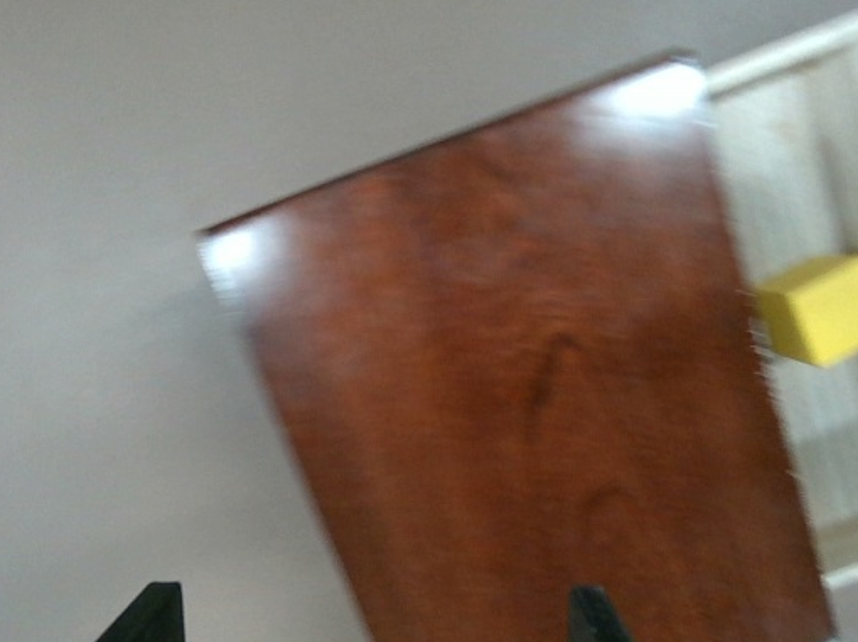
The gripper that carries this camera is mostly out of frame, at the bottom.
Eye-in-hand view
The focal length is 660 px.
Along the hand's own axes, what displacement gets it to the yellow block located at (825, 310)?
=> right: 24.8cm, up: 7.9cm, forward: 22.2cm
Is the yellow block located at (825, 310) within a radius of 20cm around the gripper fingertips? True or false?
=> false
